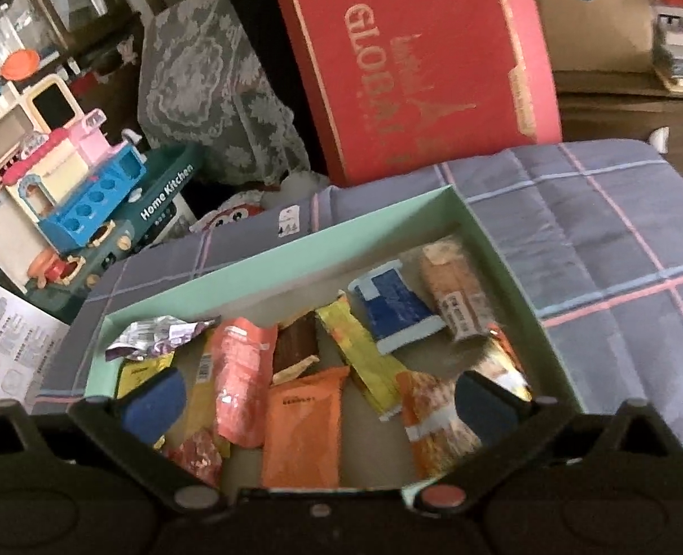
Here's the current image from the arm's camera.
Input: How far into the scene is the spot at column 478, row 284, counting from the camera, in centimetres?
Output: 30.7 centimetres
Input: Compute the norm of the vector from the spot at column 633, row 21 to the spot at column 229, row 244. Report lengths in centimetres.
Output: 67.1 centimetres
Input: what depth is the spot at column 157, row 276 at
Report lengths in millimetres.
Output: 525 millimetres
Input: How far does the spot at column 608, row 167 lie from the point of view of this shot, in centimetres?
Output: 39.6 centimetres
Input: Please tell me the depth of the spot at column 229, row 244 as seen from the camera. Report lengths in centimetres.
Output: 51.2 centimetres
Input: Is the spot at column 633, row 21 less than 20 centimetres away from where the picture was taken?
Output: no
